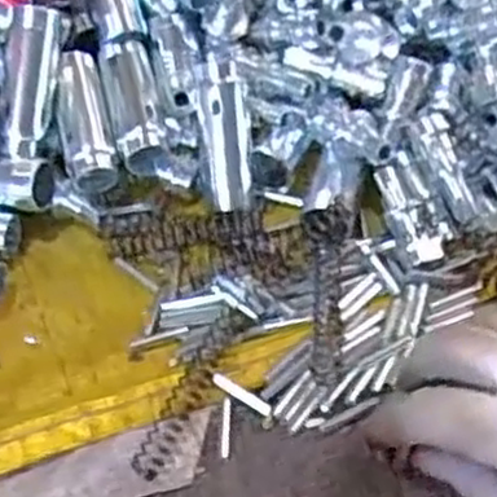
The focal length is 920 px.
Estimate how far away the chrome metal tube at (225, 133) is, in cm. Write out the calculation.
Opposite edges: (213, 53), (232, 211)
Physical size: about 7.6 cm
Apparent size = sqrt((232 - 213)^2 + (211 - 53)^2) = 159 px
Distance from the camera = focal length * physical size / apparent size = 920 * 7.6 / 159 = 44.0 cm
